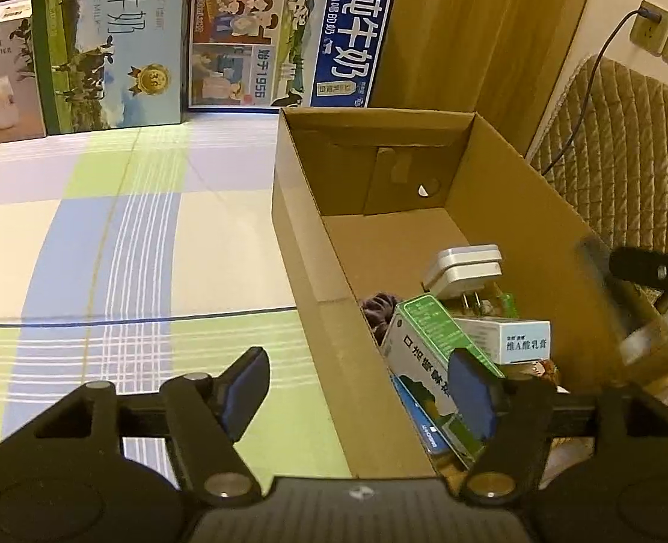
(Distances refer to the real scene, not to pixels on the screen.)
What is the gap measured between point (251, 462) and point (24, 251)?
1.025 ft

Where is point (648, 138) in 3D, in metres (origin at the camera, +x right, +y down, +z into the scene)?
(0.528, -0.218, 0.600)

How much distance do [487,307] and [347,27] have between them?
422 mm

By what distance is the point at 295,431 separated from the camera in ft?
1.030

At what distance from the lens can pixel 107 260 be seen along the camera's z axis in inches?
15.62

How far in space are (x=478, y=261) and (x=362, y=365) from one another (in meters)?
0.191

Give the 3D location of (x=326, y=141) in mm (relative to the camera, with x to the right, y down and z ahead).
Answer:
(-8, -122, 413)

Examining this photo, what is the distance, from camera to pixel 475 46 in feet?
2.409

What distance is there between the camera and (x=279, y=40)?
559mm

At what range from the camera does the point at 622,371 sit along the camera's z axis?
0.970 ft

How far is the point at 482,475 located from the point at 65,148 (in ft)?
2.027

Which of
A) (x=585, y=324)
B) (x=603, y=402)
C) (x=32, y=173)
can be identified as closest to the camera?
(x=603, y=402)

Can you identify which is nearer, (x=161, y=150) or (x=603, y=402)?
(x=603, y=402)

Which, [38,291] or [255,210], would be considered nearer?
[38,291]

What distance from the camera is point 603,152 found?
27.23 inches

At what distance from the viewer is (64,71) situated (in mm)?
466

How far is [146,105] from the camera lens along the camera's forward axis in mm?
544
